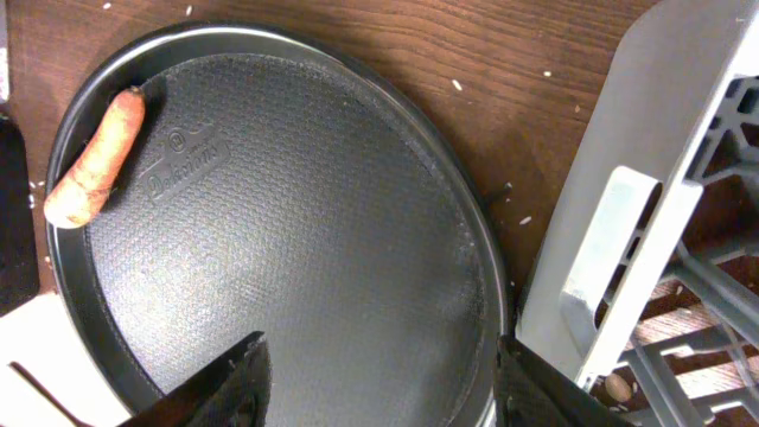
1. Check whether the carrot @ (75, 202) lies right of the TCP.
No
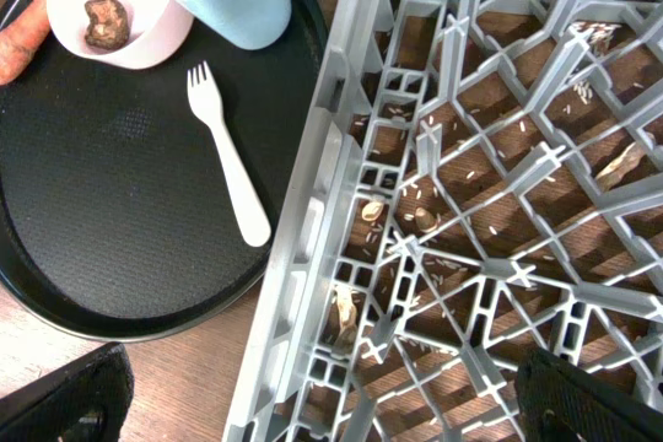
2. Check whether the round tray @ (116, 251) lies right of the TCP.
No
